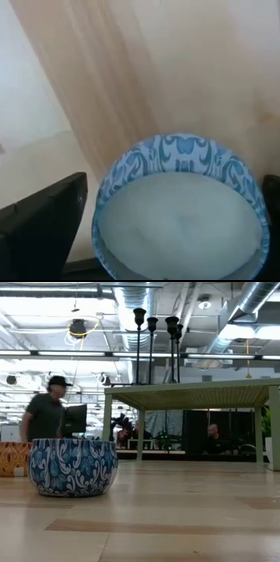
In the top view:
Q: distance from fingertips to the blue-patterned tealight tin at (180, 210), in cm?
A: 1.6 centimetres.
